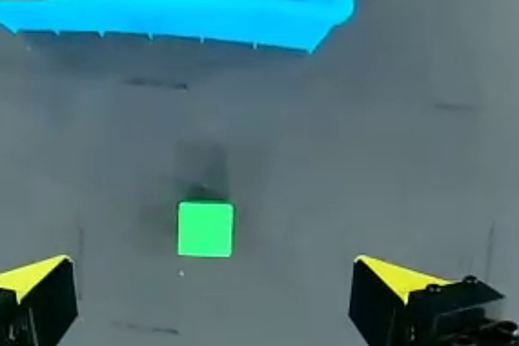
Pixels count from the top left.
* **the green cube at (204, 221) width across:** 3cm
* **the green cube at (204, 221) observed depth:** 20cm
